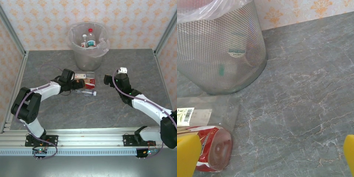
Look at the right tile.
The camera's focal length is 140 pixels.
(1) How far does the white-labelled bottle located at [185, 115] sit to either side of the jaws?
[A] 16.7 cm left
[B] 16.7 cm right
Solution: [A]
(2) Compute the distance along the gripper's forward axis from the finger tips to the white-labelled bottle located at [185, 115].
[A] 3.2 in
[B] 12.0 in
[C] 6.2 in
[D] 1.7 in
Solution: [C]
